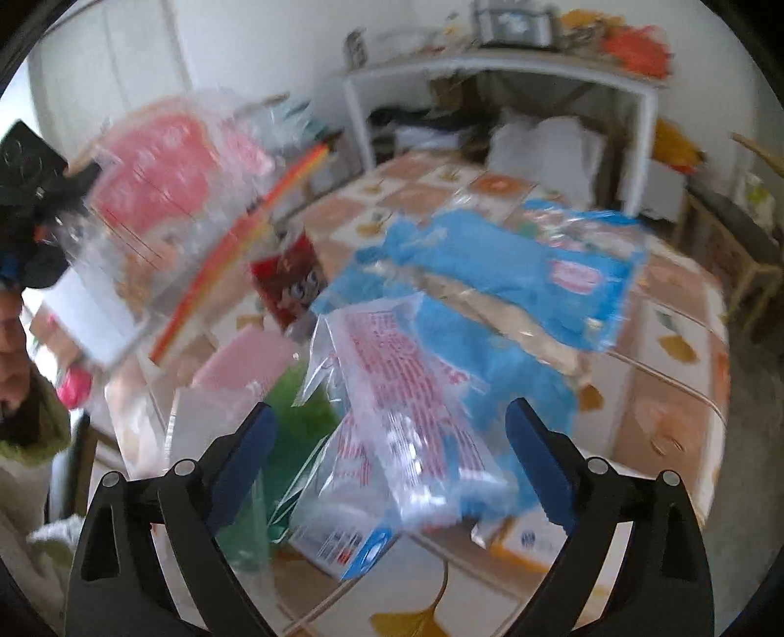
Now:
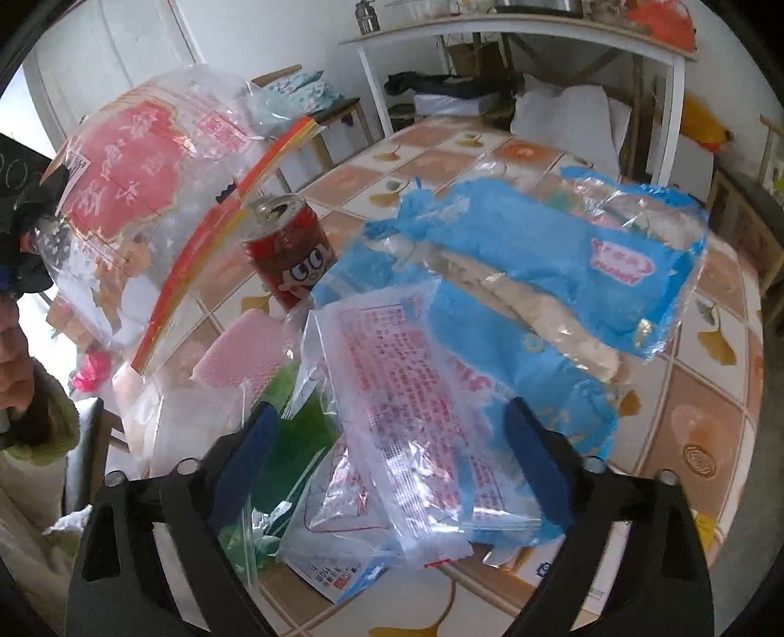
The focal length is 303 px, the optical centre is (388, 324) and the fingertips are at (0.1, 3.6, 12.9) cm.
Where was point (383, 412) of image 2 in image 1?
[383, 393]
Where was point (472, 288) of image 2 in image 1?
[449, 301]
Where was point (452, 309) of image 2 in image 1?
[434, 317]
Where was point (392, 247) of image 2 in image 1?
[382, 268]
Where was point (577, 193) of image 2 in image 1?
[537, 221]
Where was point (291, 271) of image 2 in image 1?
[290, 290]
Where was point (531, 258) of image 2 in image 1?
[499, 276]
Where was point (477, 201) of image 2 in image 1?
[454, 230]
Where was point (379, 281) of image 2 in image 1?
[370, 297]
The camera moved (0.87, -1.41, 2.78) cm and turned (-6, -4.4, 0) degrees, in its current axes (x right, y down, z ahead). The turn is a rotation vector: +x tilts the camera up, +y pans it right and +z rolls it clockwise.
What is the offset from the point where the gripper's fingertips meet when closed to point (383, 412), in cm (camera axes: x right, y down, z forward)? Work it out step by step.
In image 1: (383, 393)
Lens distortion: small
With the camera's turn undone = (383, 393) rotated by (6, 4.4, 0) degrees = (406, 360)
Shift in y = 360 − 412 = -52 px
Pixels from centre = 360 − 324 = 36 px
Depth = (focal length × move down − pixels from centre × move ahead) ÷ shift = (303 × (-1.41) − 36 × 2.78) ÷ (-52) = (-427.23 − 100.08) ÷ (-52) = -527.31 ÷ (-52) = 10.1 cm
Right of the camera = (x − centre x) × depth ÷ focal length = (383 − 388) × 10.1 ÷ 303 = -0.2 cm
Down from the camera = (y − centre y) × depth ÷ focal length = (412 − 324) × 10.1 ÷ 303 = 2.9 cm
From the fingertips = (right, down, depth) − fingertips = (-0.2, 2.9, 10.1) − (0.1, 3.6, 12.9) = (-0.3, -0.7, -2.8) cm
Would closing now pinch that exact spot? maybe
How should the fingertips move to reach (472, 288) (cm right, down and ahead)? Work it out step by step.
In image 1: (449, 301)
Lens distortion: small
With the camera's turn undone = (449, 301) rotated by (6, 4.4, 0) degrees = (475, 268)
Shift in y = 268 − 288 = -20 px
Pixels from centre = 268 − 324 = -56 px
Depth = (focal length × move down − pixels from centre × move ahead) ÷ shift = (303 × (-1.41) − (-56) × 2.78) ÷ (-20) = (-427.23 − (-155.68)) ÷ (-20) = -271.55 ÷ (-20) = 13.6 cm
Right of the camera = (x − centre x) × depth ÷ focal length = (472 − 388) × 13.6 ÷ 303 = 3.8 cm
Down from the camera = (y − centre y) × depth ÷ focal length = (288 − 324) × 13.6 ÷ 303 = -1.6 cm
From the fingertips = (right, down, depth) − fingertips = (3.8, -1.6, 13.6) − (0.1, 3.6, 12.9) = (3.7, -5.2, 0.7) cm
Would closing now pinch that exact spot? no
